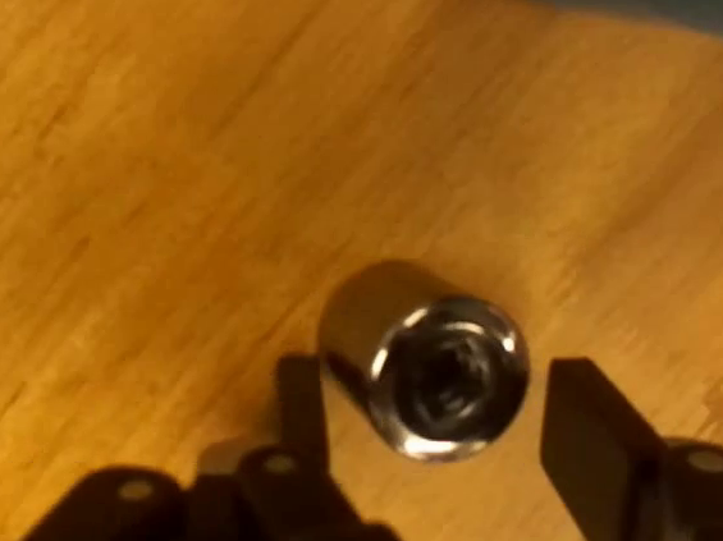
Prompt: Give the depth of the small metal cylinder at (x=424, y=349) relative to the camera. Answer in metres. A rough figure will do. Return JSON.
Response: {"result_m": 0.15}

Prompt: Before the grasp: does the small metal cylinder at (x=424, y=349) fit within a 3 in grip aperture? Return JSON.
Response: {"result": true}

